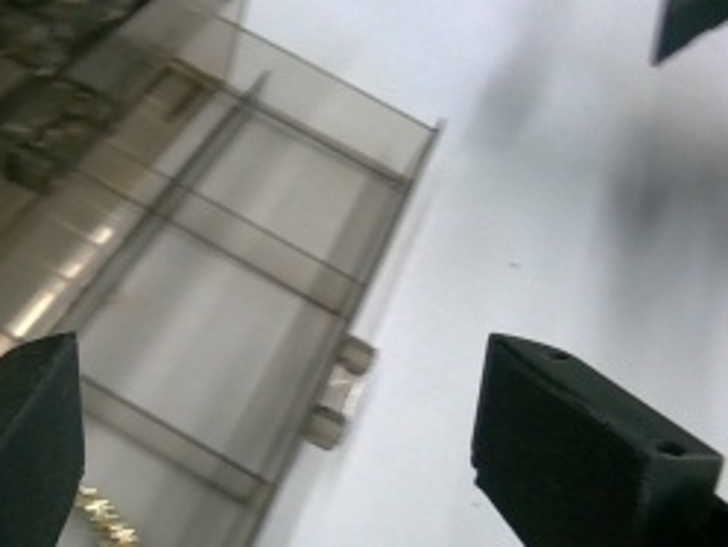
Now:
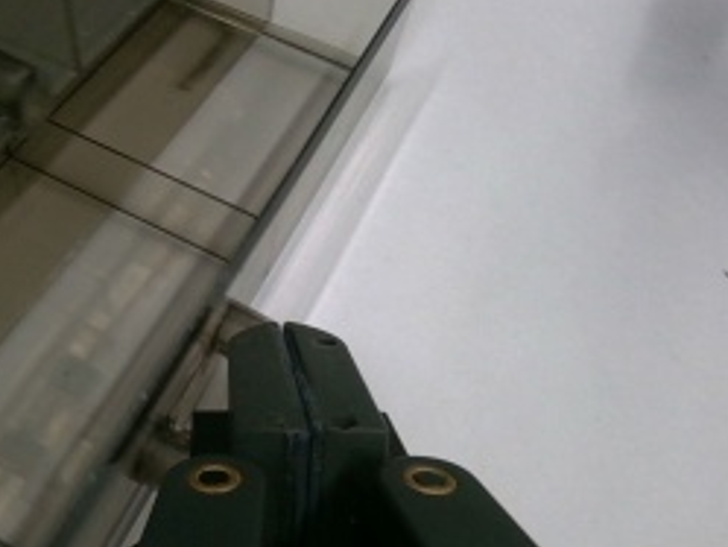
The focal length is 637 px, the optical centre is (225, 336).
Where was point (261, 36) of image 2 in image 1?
[218, 91]
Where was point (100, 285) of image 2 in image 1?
[116, 244]
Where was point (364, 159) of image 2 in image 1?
[289, 177]
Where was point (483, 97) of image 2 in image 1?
[369, 143]
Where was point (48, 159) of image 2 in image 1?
[77, 161]
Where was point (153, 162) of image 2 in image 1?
[152, 166]
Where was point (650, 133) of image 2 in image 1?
[474, 175]
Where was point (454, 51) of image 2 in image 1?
[351, 111]
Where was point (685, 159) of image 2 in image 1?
[495, 193]
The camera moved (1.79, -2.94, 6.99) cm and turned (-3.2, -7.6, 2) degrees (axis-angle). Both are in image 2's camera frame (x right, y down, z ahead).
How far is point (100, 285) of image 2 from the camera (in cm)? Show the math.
In image 1: (116, 244)
Lens distortion: small
Without the rotation = (116, 244) rotated by (3.2, 7.6, -2) degrees = (197, 211)
Shift in x = 197 − 100 = 97 px
Pixels from centre = 197 − 225 = -28 px
Depth = (focal length × move right − pixels from centre × move ahead) / shift = (637 × 1.79 − (-28) × 6.99) / 97 = (1140.23 − (-195.72)) / 97 = 1335.95 / 97 = 13.8 cm
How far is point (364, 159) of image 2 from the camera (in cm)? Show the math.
In image 1: (289, 177)
Lens distortion: small
Without the rotation = (289, 177) rotated by (3.2, 7.6, -2) degrees = (371, 131)
Shift in y = 131 − 159 = -28 px
Pixels from centre = 131 − 336 = -205 px
Depth = (focal length × move down − pixels from centre × move ahead) / shift = (637 × (-2.94) − (-205) × 6.99) / (-28) = (-1872.78 − (-1432.95)) / (-28) = -439.83 / (-28) = 15.7 cm
